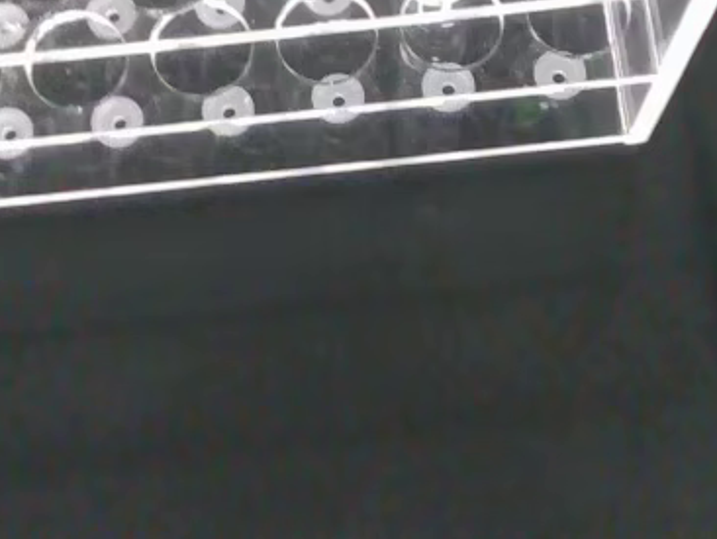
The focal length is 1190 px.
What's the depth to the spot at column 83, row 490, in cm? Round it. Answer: 24 centimetres.
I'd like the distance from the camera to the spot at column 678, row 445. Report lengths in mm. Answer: Estimated at 238 millimetres.
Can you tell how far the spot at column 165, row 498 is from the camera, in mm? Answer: Somewhere near 240 millimetres.
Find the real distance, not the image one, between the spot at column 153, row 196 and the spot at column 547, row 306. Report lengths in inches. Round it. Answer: Somewhere around 3 inches.
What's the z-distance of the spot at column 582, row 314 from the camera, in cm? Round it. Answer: The camera is 25 centimetres from the spot at column 582, row 314.
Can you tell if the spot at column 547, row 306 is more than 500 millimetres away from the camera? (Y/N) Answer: N
